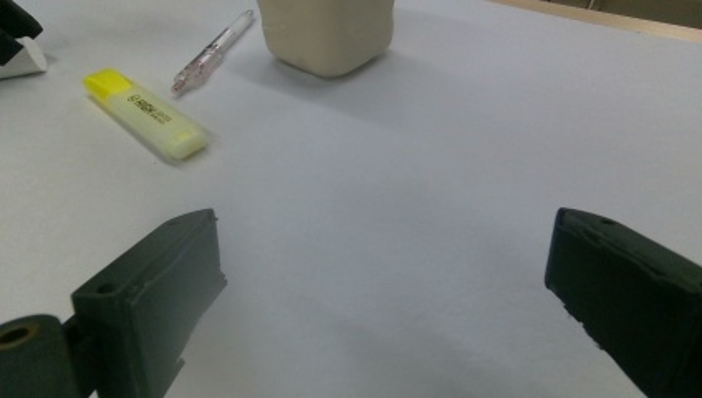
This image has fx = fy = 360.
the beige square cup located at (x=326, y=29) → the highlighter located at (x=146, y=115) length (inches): 4.8
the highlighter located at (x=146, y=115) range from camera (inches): 8.3
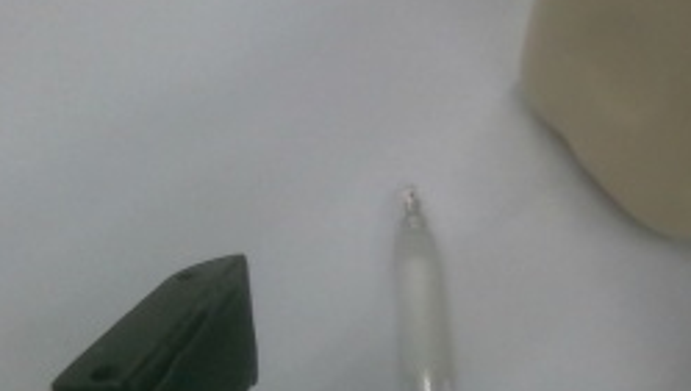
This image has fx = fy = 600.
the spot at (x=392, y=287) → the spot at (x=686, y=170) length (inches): 3.1
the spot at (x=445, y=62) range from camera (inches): 7.8
